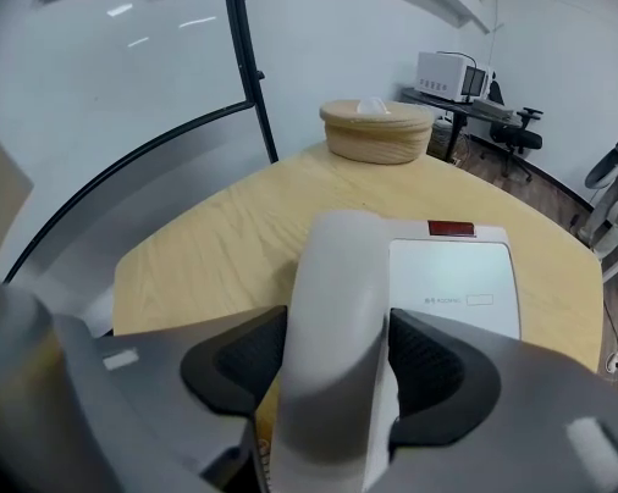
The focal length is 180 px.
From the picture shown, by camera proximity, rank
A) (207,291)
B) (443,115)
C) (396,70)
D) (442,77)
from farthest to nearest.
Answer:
(443,115)
(396,70)
(442,77)
(207,291)

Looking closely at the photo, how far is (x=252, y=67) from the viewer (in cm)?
31.2

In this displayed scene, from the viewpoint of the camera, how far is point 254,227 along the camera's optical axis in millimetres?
250

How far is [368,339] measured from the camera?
0.268ft

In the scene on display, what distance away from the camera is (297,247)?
220mm

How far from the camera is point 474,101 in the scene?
0.56 metres

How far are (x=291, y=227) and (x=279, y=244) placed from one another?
2.8 cm

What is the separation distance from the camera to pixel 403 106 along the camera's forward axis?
0.26 metres

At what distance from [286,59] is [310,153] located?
587 millimetres

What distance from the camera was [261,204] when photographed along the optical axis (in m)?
0.28

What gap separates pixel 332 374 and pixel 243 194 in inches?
11.34

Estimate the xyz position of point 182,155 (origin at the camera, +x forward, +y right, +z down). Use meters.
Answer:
(0.560, -0.461, -0.307)

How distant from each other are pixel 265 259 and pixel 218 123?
0.63 meters

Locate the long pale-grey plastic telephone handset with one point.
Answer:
[340,272]

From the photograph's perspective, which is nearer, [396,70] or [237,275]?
[237,275]

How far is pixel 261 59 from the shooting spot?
1.600 ft

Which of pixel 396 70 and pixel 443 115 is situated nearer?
pixel 396 70

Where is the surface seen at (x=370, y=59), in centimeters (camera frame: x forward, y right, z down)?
(65.7, 29.4, -99.4)
